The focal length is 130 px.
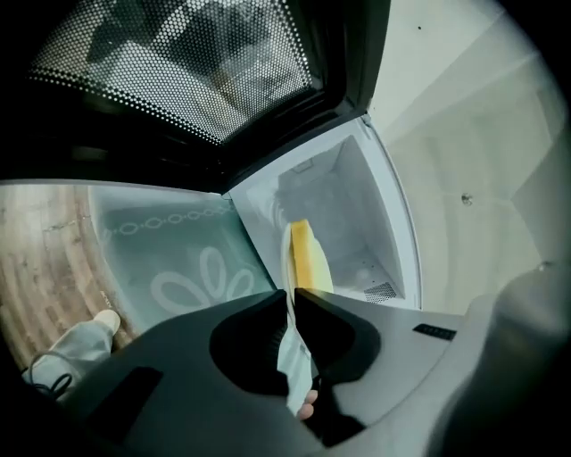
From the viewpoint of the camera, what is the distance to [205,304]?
12.3 cm

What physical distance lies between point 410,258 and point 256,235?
24.7cm

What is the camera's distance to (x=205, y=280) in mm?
137

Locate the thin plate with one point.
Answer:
(296, 358)

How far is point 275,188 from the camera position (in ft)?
0.974

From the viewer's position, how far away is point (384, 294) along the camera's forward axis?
0.685ft

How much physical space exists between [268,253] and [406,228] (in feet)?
0.699

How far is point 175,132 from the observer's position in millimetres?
77

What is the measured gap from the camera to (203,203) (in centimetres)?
17.6

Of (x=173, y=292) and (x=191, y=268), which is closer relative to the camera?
(x=173, y=292)

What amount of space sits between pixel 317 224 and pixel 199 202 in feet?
1.195

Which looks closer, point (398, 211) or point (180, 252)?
point (180, 252)

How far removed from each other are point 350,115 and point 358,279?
1.080 feet

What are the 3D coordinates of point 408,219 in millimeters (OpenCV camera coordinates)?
(170, -10, 150)

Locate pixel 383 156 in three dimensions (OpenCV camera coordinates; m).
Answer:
(0.127, -0.092, 0.143)

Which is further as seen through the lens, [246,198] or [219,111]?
[246,198]

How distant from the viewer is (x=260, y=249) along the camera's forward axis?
221mm

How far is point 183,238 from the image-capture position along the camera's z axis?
0.132m
